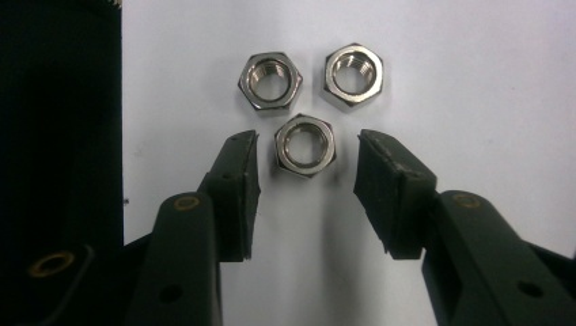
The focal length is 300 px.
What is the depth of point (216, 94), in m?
0.117
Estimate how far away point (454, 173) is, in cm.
11.2
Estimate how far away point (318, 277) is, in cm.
11.2
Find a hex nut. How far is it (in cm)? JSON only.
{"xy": [355, 57], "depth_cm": 10.7}
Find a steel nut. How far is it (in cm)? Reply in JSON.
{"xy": [266, 64], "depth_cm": 10.7}
